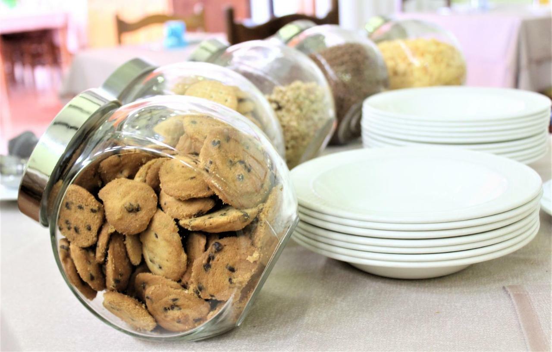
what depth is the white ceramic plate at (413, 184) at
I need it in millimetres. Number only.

977

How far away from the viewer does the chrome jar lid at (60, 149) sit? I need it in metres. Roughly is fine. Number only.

0.74

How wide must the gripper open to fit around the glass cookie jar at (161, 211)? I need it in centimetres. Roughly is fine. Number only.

21

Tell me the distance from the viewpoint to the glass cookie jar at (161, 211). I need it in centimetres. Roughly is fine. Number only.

74

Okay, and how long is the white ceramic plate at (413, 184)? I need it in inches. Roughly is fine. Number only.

11

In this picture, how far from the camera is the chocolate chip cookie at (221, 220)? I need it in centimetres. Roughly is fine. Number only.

71

